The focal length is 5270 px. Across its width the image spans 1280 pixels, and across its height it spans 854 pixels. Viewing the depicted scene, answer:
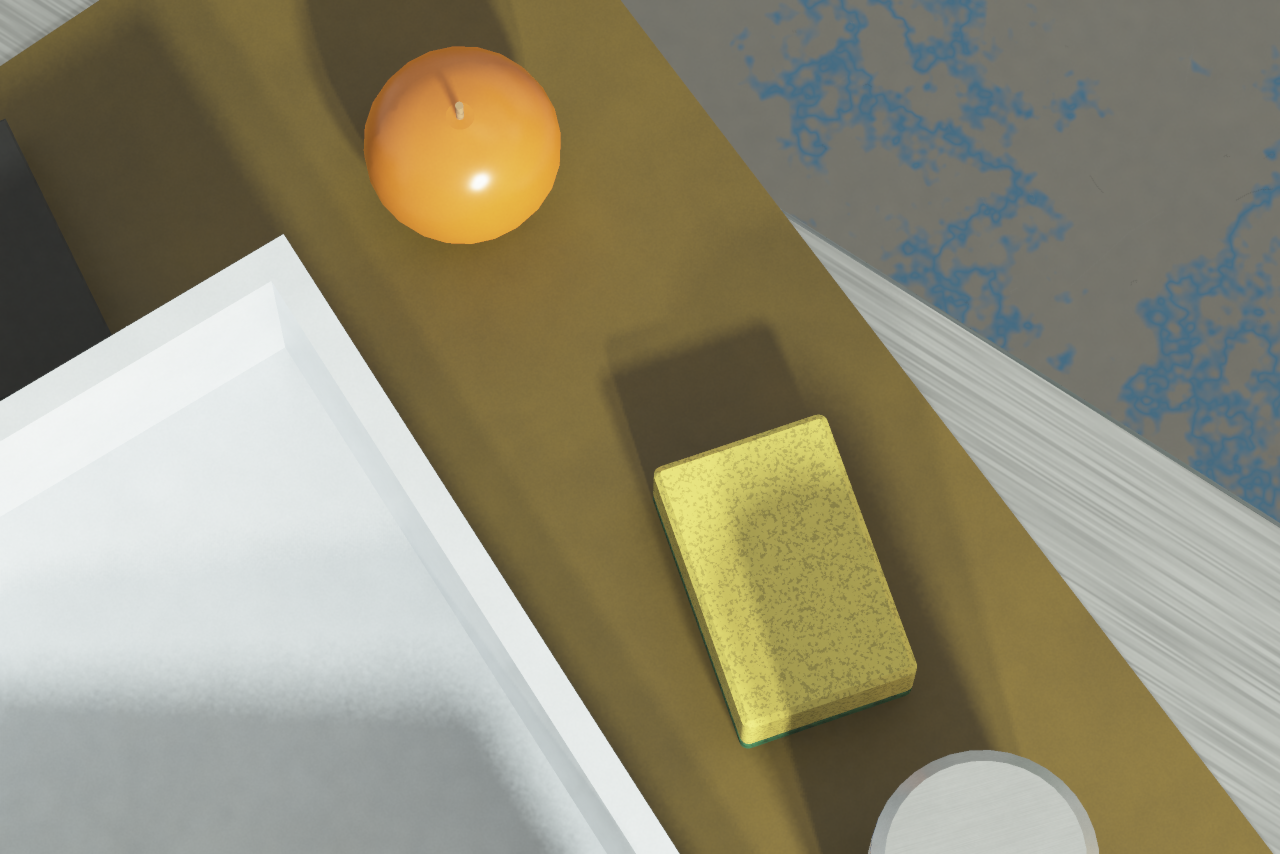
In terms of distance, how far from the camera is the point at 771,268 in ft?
5.516

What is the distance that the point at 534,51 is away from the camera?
170.0 cm

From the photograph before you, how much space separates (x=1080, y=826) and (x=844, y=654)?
13.0 centimetres

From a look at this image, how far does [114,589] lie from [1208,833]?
349mm

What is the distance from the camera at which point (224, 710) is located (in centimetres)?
163.9

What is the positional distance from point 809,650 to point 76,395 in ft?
0.775

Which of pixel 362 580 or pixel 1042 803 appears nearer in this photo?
pixel 1042 803

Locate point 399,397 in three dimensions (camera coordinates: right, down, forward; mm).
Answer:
(-76, -9, 1669)

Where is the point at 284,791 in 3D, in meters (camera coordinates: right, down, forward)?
(-0.110, 0.113, 1.632)

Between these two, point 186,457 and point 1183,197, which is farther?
point 1183,197

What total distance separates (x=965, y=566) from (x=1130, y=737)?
74 millimetres

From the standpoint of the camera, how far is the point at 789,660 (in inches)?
63.54

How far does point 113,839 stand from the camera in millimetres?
1628

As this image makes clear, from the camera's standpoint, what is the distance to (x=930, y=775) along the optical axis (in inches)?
59.60

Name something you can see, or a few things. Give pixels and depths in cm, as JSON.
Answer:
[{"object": "sponge", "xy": [783, 581], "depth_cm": 162.0}]

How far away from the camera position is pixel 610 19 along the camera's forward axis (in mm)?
1703

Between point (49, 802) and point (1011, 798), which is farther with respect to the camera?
point (49, 802)

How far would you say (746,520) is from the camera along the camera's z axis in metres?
1.626
